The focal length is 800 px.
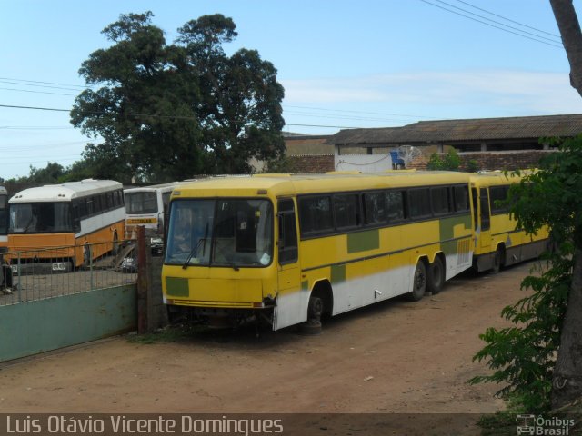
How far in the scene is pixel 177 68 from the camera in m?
47.0

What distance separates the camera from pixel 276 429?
29.1 ft

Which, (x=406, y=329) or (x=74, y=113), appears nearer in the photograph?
(x=406, y=329)

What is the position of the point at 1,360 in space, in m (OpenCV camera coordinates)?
(-4.39, 2.16, 12.13)

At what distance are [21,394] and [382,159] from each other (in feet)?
113

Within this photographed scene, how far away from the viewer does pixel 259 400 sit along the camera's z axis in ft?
33.7

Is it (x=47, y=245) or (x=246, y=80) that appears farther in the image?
(x=246, y=80)

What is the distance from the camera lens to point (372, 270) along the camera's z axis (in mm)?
16672

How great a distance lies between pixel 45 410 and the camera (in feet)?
32.2

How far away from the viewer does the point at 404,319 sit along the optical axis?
16.6m

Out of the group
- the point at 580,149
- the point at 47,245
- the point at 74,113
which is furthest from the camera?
the point at 74,113

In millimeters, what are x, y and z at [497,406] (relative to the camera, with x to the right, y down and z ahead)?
(2459, 2243, 9516)

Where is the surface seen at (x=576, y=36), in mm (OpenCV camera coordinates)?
(2629, -1673, 7383)

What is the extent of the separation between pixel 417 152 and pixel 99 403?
33.6 meters

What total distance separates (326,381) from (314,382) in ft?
0.68

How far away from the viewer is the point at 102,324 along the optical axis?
1398 centimetres

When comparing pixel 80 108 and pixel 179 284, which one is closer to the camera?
pixel 179 284

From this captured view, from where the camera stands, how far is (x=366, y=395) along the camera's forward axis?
1048 centimetres

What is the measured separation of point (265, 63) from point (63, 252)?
38413 mm

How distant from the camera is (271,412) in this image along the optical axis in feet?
31.5

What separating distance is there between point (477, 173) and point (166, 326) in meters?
12.7

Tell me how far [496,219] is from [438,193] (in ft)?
13.2

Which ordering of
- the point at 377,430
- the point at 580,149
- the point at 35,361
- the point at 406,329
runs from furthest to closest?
1. the point at 406,329
2. the point at 35,361
3. the point at 377,430
4. the point at 580,149
